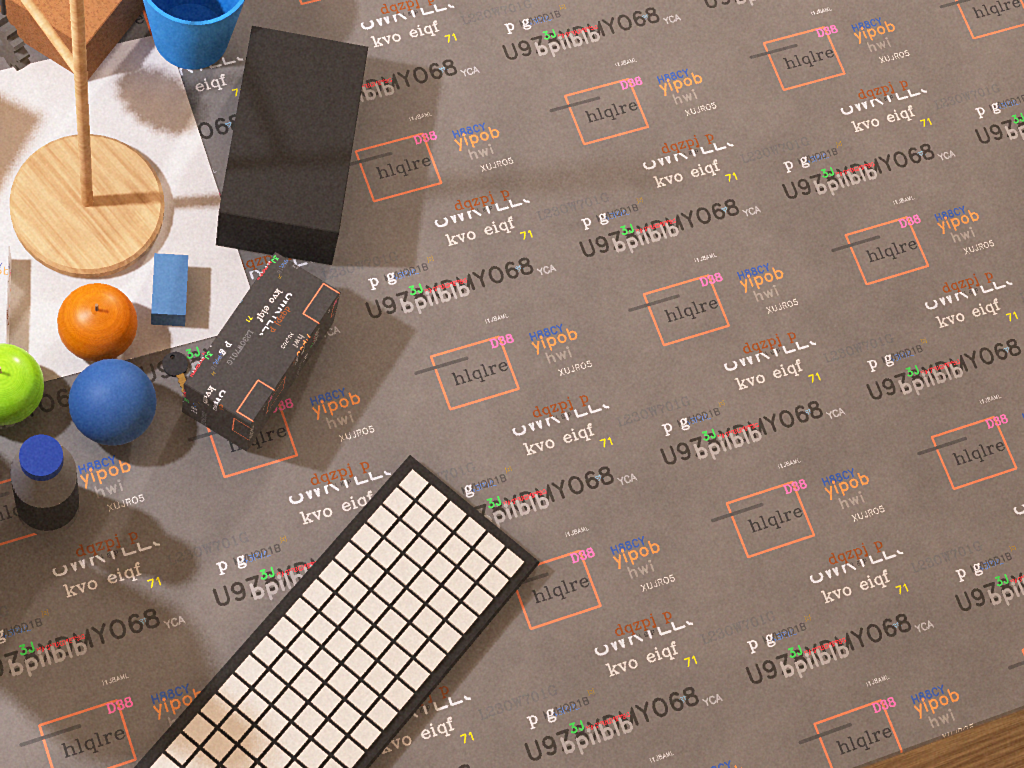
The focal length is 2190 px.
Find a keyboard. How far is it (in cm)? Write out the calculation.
Pixel: (355, 637)
Edges: (273, 609), (404, 724)
Apparent size = sqrt((404 - 273)^2 + (724 - 609)^2) = 174 px
True size ≈ 12.9 cm
Distance = focal length * true size / apparent size = 2190 * 12.9 / 174 = 162.4 cm
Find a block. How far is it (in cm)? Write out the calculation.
Pixel: (169, 289)
Edges: (167, 325), (171, 254)
Apparent size = sqrt((171 - 167)^2 + (325 - 254)^2) = 71 px
True size ≈ 5.5 cm
Distance = focal length * true size / apparent size = 2190 * 5.5 / 71 = 169.6 cm
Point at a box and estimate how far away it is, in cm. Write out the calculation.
Pixel: (291, 145)
Edges: (273, 253), (310, 36)
Apparent size = sqrt((310 - 273)^2 + (253 - 36)^2) = 220 px
True size ≈ 17.4 cm
Distance = focal length * true size / apparent size = 2190 * 17.4 / 220 = 173.2 cm
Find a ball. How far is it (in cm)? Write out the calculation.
Pixel: (112, 402)
Edges: (81, 372), (142, 432)
Apparent size = sqrt((142 - 81)^2 + (432 - 372)^2) = 86 px
True size ≈ 6.3 cm
Distance = focal length * true size / apparent size = 2190 * 6.3 / 86 = 160.4 cm
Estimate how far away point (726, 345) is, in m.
1.776
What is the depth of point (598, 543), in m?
1.704
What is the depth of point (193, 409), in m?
1.662
